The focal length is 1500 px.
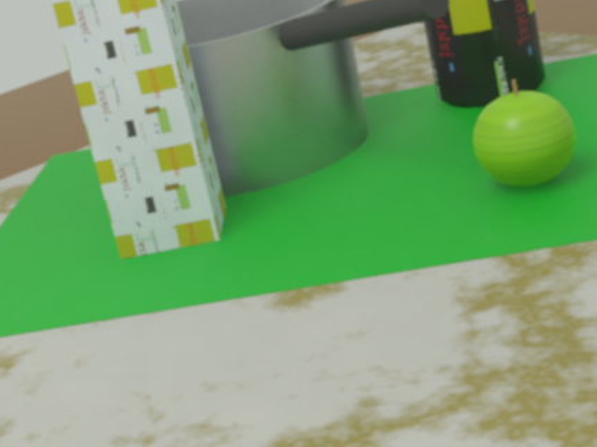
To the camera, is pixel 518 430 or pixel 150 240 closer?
pixel 518 430

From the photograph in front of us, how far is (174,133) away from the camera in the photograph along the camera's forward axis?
38.55 inches

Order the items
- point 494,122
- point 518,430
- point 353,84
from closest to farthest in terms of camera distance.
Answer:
point 518,430 → point 494,122 → point 353,84

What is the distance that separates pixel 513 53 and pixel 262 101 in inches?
8.21

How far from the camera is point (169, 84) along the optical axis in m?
0.968

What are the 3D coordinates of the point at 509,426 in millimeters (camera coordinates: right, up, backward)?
(96, -92, -688)

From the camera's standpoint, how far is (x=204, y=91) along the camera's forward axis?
106.2 centimetres

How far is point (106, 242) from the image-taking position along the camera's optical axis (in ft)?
3.450

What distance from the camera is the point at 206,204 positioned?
0.996 metres

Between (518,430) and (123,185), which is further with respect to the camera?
(123,185)

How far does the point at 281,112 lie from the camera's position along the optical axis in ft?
3.532

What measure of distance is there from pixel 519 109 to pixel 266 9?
0.344 m

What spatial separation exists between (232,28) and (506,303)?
50.4cm

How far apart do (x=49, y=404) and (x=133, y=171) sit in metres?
0.221

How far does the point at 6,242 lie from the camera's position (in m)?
1.101

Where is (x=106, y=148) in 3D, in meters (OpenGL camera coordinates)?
(-0.126, 0.049, -0.984)

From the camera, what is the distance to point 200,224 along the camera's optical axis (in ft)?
3.282
